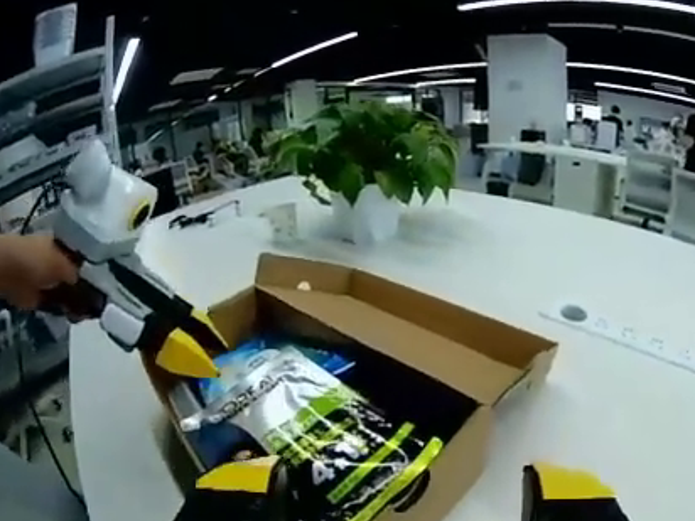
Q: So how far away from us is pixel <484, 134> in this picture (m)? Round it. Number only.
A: 5.0
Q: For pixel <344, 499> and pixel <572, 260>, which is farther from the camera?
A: pixel <572, 260>
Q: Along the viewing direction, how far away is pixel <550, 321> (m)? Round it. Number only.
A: 0.4
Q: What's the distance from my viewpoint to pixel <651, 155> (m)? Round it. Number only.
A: 1.9
